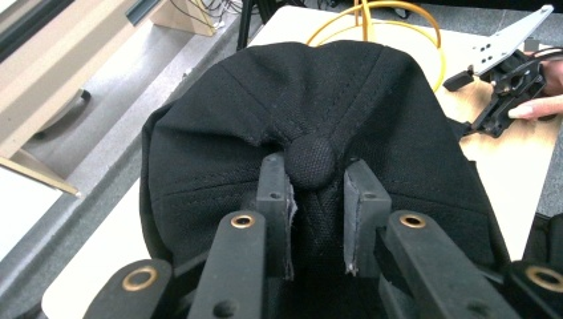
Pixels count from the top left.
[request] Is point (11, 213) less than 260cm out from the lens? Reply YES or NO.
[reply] YES
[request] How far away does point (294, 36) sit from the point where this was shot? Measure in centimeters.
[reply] approximately 65.5cm
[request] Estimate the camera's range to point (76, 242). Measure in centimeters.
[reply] approximately 130.7cm
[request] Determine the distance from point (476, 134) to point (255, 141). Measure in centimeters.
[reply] approximately 44.9cm
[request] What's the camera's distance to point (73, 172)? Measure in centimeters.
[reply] approximately 149.7cm
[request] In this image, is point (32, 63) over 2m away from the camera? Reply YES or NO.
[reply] NO
